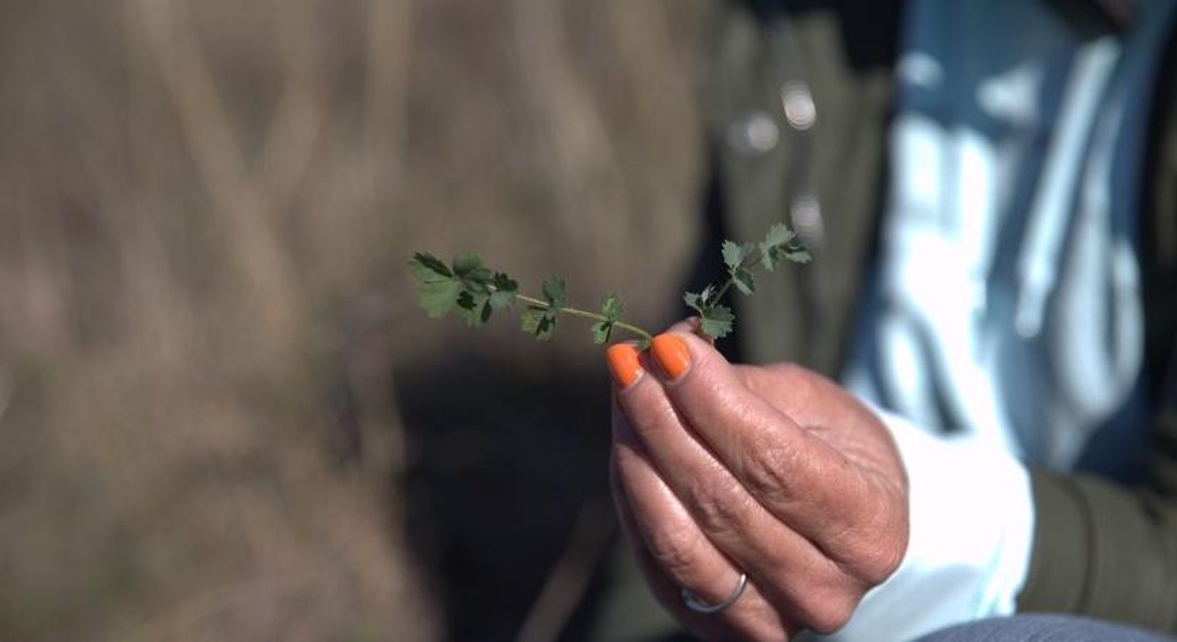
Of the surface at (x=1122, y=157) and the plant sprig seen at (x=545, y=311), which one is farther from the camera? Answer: surface at (x=1122, y=157)
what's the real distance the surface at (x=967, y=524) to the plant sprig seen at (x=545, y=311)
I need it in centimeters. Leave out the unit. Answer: 20.7
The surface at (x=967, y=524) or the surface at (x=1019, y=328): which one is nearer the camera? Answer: surface at (x=967, y=524)
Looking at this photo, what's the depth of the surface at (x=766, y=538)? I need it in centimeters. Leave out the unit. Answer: 64.7
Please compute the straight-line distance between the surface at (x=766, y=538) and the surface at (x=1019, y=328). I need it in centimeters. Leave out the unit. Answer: 27.5
